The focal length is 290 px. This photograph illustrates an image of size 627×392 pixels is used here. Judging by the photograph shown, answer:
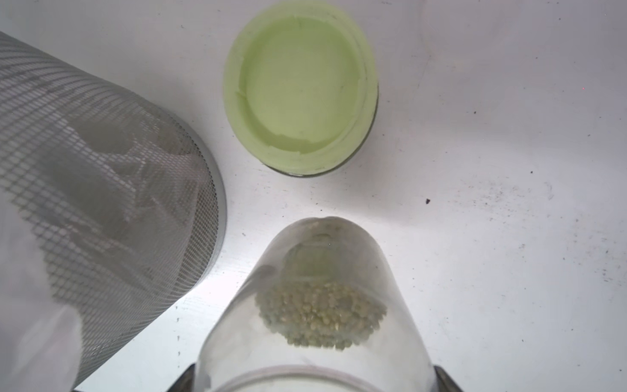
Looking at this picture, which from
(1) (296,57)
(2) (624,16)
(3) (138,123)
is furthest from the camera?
(2) (624,16)

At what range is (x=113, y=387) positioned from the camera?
0.299 metres

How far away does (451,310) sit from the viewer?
251 millimetres

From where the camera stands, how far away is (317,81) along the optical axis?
15.3 centimetres

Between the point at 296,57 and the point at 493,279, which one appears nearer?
the point at 296,57

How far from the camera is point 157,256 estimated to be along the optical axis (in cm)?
18.7

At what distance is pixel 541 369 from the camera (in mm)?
244

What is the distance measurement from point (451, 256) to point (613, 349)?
156 mm

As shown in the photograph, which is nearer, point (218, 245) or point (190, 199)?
point (190, 199)

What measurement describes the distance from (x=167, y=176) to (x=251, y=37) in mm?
105

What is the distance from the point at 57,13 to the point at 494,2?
0.385 meters

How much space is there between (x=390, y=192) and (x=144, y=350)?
11.46 inches

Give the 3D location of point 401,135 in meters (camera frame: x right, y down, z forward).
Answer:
(0.075, -0.048, 0.250)

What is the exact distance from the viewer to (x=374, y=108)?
0.150 meters

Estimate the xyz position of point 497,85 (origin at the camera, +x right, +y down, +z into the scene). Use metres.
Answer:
(0.149, -0.083, 0.239)

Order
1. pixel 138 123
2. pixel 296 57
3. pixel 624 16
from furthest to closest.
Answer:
pixel 624 16
pixel 138 123
pixel 296 57

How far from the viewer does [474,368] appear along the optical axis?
251 mm

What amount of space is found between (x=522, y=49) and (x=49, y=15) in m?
0.420

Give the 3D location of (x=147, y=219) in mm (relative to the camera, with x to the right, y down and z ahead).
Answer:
(-102, 14, 176)

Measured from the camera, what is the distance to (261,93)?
6.23 inches

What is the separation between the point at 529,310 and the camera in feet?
0.798

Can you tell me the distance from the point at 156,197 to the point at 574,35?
0.328m

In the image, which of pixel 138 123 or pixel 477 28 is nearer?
pixel 138 123
